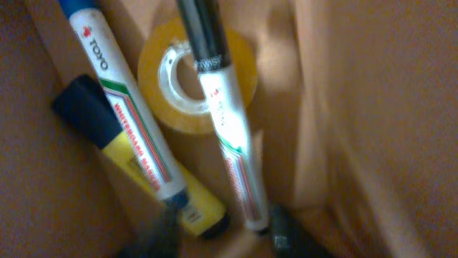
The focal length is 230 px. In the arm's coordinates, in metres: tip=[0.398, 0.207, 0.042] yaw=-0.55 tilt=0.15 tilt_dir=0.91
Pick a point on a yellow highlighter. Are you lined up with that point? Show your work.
Yellow highlighter: at (81, 107)
Where the gripper would land: (225, 162)
Gap right in the image: about -0.073 m
Gap up in the image: about 0.037 m
Image right, in the arm's axes = (cos(yaw), sin(yaw)) = (cos(-0.55), sin(-0.55)) = (0.853, -0.523)
Image up, in the arm's axes = (-sin(yaw), cos(yaw)) = (0.523, 0.853)
Move = gap right * image right + gap up * image up = -0.073 * (0.853, -0.523) + 0.037 * (0.523, 0.853) = (-0.043, 0.070) m
New position = tip + move = (0.398, 0.207) + (-0.043, 0.070) = (0.355, 0.277) m
Distance to move = sqrt((-0.043)^2 + 0.070^2) = 0.082 m
Lined up (within 0.02 m)? 0.082 >= 0.02, so no
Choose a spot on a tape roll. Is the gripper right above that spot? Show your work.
Tape roll: at (182, 111)
Where the gripper would land: (225, 162)
Gap right in the image: about -0.022 m
Gap up in the image: about 0.036 m
Image right, in the arm's axes = (cos(yaw), sin(yaw)) = (cos(-0.55), sin(-0.55)) = (0.853, -0.523)
Image up, in the arm's axes = (-sin(yaw), cos(yaw)) = (0.523, 0.853)
Move = gap right * image right + gap up * image up = -0.022 * (0.853, -0.523) + 0.036 * (0.523, 0.853) = (0.000, 0.042) m
New position = tip + move = (0.398, 0.207) + (0.000, 0.042) = (0.398, 0.249) m
Distance to move = sqrt(0.000^2 + 0.042^2) = 0.042 m
Lined up (within 0.02 m)? 0.042 >= 0.02, so no
